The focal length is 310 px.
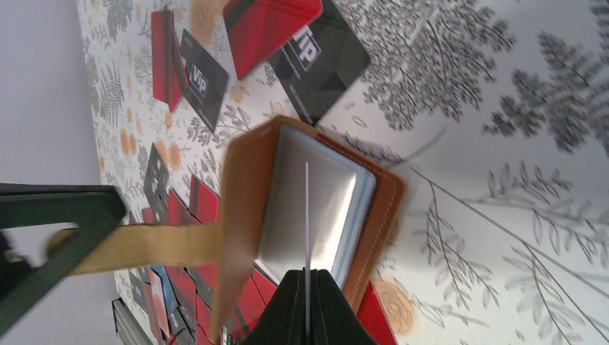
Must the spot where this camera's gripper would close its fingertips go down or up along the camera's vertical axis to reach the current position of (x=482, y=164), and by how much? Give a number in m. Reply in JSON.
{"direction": "up", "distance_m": 0.038}

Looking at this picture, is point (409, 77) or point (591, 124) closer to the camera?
point (591, 124)

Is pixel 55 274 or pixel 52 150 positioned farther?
pixel 52 150

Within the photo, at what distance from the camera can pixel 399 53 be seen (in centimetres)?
12.9

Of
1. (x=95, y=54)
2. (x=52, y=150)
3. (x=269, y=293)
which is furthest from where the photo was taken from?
(x=52, y=150)

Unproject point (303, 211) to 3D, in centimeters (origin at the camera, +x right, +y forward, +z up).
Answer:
(-0.1, 16.7, -2.0)

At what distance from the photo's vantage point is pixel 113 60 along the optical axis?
1.430 ft

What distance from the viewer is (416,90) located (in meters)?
0.126

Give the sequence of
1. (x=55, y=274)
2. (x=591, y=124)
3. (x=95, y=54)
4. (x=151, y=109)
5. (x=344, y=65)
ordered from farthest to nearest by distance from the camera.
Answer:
(x=95, y=54)
(x=151, y=109)
(x=344, y=65)
(x=55, y=274)
(x=591, y=124)

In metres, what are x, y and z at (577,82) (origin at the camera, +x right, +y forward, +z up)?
(0.081, 0.091, 0.028)

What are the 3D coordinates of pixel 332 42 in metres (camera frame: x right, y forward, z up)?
(0.013, 0.153, 0.066)

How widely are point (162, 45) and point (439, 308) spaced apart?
321 millimetres

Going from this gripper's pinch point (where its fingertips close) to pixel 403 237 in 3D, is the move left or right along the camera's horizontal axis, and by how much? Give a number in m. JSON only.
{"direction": "right", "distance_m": 0.042}

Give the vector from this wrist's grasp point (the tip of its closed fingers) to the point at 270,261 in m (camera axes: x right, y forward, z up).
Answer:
(-0.025, 0.106, -0.023)

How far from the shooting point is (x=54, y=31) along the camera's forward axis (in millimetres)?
562

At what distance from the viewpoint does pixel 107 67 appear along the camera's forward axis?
0.465m

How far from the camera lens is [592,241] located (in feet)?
0.305

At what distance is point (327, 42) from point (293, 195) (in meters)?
0.081

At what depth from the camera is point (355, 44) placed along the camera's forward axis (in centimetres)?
14.4

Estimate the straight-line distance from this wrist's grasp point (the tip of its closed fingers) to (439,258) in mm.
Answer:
64

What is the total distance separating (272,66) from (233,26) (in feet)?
0.172

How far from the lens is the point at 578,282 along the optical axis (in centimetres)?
9.7

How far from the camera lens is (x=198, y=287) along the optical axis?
31.6cm

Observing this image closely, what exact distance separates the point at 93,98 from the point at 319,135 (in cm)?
57.6

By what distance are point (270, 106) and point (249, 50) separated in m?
0.041

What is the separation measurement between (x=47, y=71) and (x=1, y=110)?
0.099 m

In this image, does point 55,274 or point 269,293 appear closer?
point 55,274
